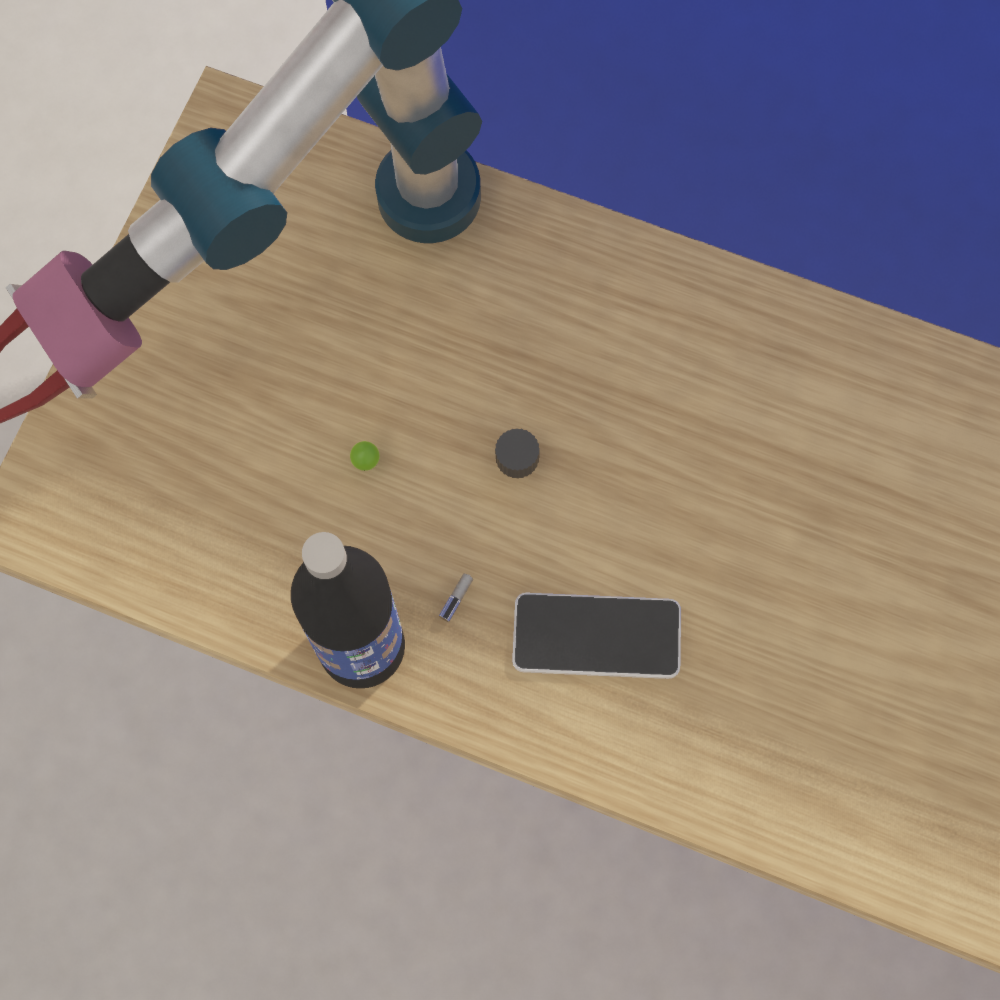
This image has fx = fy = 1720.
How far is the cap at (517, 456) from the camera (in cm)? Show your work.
True size ≈ 4.5 cm
Endpoints: (517, 428), (517, 478)
Size in the image = 478 - 428 = 50 px
Depth = focal length × true size / size in the image = 1720 × 4.5 / 50 = 154.8 cm
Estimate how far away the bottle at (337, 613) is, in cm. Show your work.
True size ≈ 7.2 cm
Endpoints: (304, 630), (389, 588)
Size in the image = √((389 - 304)² + (630 - 588)²) = 95 px
Depth = focal length × true size / size in the image = 1720 × 7.2 / 95 = 130.4 cm
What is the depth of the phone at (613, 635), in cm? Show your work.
True size ≈ 14.4 cm
Endpoints: (514, 631), (680, 639)
Size in the image = √((680 - 514)² + (639 - 631)²) = 166 px
Depth = focal length × true size / size in the image = 1720 × 14.4 / 166 = 149.2 cm
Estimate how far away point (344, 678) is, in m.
1.456
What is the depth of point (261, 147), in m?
1.307
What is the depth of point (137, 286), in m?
1.353
